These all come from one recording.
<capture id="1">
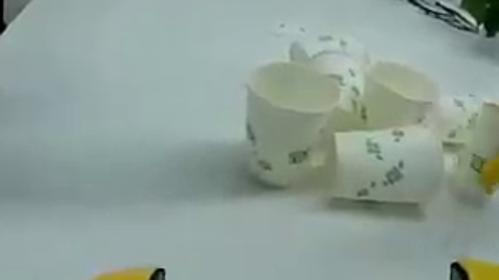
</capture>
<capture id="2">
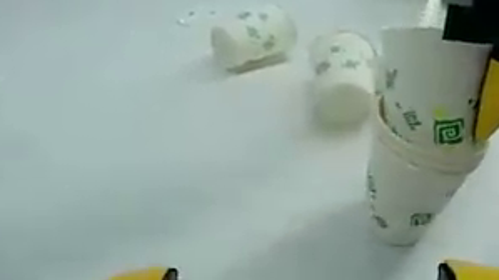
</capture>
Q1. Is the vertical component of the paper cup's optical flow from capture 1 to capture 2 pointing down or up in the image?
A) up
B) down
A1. A

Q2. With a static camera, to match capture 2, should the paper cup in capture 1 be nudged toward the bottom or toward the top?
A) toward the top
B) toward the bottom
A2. A

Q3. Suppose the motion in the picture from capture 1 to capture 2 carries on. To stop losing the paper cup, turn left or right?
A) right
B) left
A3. B

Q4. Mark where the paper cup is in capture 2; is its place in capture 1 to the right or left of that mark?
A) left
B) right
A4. B

